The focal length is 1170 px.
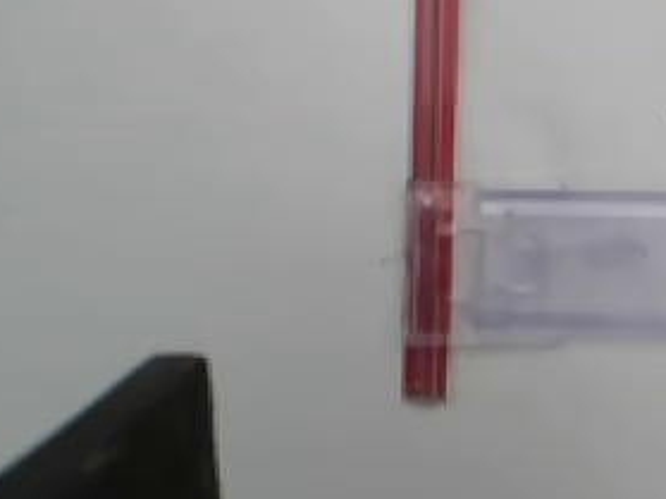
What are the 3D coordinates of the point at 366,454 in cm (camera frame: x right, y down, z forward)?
(0.8, 4.9, 28.5)

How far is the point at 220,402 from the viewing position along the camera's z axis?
0.108 meters

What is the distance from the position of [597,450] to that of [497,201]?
0.208ft

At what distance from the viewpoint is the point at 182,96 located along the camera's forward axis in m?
0.284

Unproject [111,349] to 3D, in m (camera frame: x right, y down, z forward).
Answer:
(-0.052, 0.023, 0.294)

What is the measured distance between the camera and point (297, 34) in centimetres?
27.7

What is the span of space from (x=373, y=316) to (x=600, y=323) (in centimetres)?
5.4

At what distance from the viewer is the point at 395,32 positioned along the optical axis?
27.3 cm

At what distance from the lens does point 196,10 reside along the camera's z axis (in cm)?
28.1

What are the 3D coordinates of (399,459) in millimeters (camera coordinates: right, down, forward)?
(16, 50, 283)

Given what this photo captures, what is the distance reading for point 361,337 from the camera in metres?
0.282

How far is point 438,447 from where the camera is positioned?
282 mm

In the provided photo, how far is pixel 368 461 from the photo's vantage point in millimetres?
285

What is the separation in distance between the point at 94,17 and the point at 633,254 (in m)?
0.139

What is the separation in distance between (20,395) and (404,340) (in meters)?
0.093

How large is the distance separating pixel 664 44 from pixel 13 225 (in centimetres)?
16.1

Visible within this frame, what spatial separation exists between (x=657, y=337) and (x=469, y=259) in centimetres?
4.8

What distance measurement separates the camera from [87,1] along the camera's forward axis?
28.5 cm

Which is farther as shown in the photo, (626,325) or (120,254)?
(120,254)
